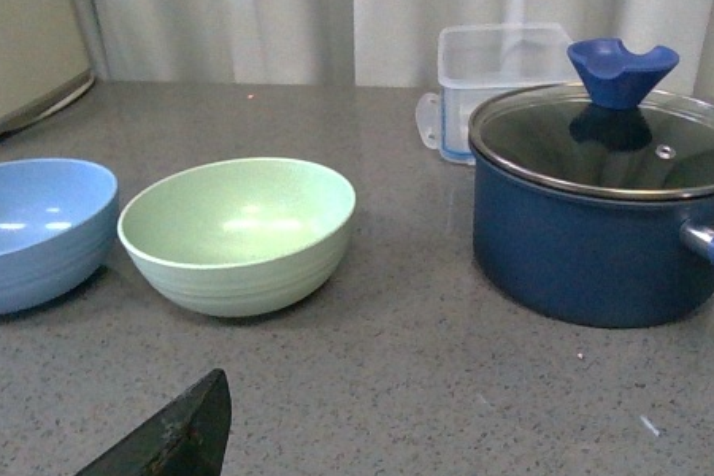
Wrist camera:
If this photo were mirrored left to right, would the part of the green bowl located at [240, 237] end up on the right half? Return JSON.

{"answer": "yes"}

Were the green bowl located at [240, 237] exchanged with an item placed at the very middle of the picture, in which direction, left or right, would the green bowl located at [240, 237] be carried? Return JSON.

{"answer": "right"}

